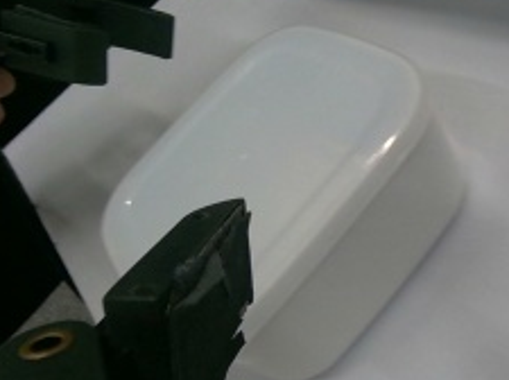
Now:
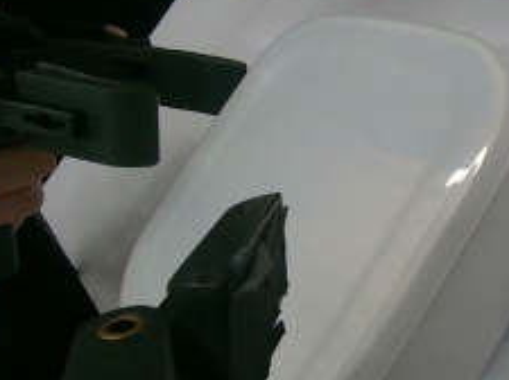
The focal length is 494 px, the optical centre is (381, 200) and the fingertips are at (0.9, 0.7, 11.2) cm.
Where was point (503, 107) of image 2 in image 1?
[413, 111]
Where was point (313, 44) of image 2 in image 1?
[288, 45]
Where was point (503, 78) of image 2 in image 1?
[419, 90]
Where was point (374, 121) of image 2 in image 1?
[323, 108]
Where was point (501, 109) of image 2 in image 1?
[411, 112]
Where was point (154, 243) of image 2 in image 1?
[131, 192]
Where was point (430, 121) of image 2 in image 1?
[361, 114]
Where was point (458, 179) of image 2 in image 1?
[369, 160]
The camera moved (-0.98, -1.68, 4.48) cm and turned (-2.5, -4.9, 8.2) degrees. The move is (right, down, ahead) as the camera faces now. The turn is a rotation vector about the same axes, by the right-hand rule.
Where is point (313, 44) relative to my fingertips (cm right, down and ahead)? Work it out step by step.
Same point in image 1: (288, 45)
Lens distortion: small
With the camera's turn undone = (288, 45) rotated by (2.5, 4.9, -8.2) degrees = (307, 35)
Parallax in y = 35 − 44 = -9 px, too small to triangulate
Depth by eye ≈ 16.4 cm
Right of the camera = (x − centre x) × depth / focal length = (313 − 381) × 16.4 / 494 = -2.3 cm
Down from the camera = (y − centre y) × depth / focal length = (44 − 200) × 16.4 / 494 = -5.2 cm
Offset = (right, down, depth) − fingertips = (-2.3, -5.2, 16.4) − (0.9, 0.7, 11.2) = (-3.2, -5.9, 5.2) cm
Is that point where the fingertips would close? no
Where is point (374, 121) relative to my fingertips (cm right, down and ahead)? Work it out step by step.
Same point in image 1: (323, 108)
Lens distortion: small
With the camera's turn undone = (323, 108) rotated by (2.5, 4.9, -8.2) degrees = (351, 93)
Parallax in y = 93 − 121 = -28 px
Pixels from centre = 93 − 200 = -107 px
Depth = (focal length × move down − pixels from centre × move ahead) / parallax = (494 × (-1.68) − (-107) × 4.48) / (-28) = (-829.92 − (-479.36)) / (-28) = -350.56 / (-28) = 12.5 cm
Right of the camera = (x − centre x) × depth / focal length = (374 − 381) × 12.5 / 494 = -0.2 cm
Down from the camera = (y − centre y) × depth / focal length = (121 − 200) × 12.5 / 494 = -2.0 cm
Offset = (right, down, depth) − fingertips = (-0.2, -2.0, 12.5) − (0.9, 0.7, 11.2) = (-1.1, -2.7, 1.3) cm
Is that point where the fingertips would close? no
